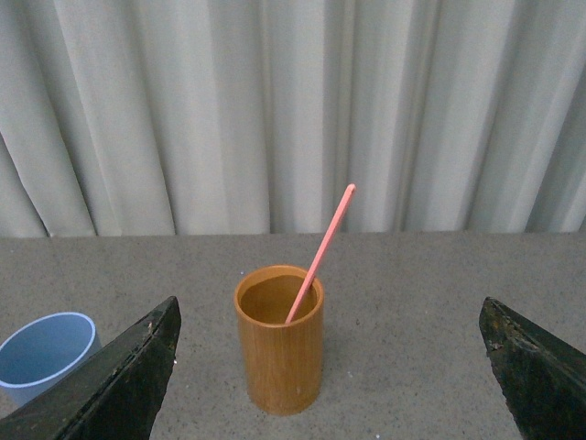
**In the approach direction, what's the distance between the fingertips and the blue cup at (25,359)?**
About 13.3cm.

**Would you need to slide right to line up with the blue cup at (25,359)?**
Nope.

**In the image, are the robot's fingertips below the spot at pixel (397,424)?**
Nope.

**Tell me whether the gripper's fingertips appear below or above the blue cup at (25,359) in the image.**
Above.

